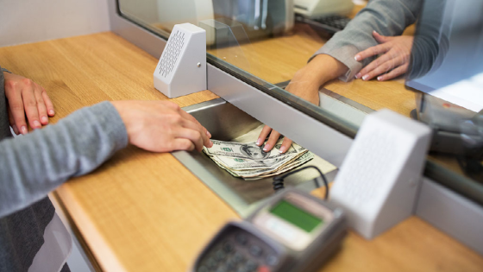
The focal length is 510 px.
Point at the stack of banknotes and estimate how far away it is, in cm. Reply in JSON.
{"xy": [256, 159], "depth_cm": 81.8}
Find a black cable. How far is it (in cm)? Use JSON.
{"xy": [281, 178], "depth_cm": 73.7}
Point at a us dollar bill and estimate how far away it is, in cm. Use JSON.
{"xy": [250, 150], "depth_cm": 84.3}
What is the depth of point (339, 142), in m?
0.66
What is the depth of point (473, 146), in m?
0.60
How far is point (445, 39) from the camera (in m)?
0.71
